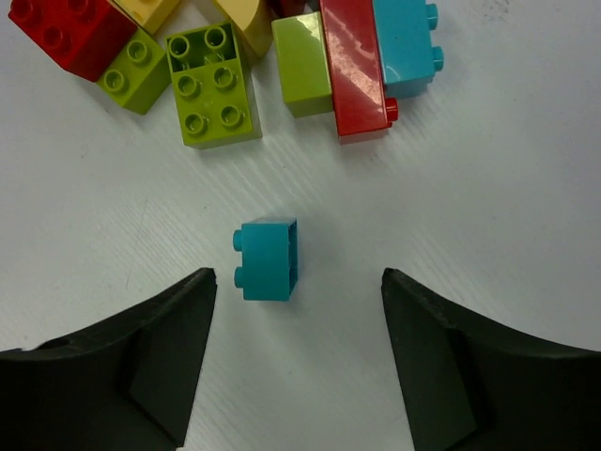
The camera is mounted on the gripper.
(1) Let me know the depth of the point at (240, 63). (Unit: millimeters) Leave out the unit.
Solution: 153
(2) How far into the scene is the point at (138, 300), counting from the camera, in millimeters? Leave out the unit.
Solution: 188
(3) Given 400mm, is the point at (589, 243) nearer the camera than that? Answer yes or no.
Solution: yes
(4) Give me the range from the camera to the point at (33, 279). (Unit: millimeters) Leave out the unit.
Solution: 193
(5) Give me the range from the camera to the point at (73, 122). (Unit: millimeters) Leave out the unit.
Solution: 182
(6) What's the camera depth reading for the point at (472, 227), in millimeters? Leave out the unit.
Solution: 168
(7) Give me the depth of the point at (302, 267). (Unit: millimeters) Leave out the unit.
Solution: 178
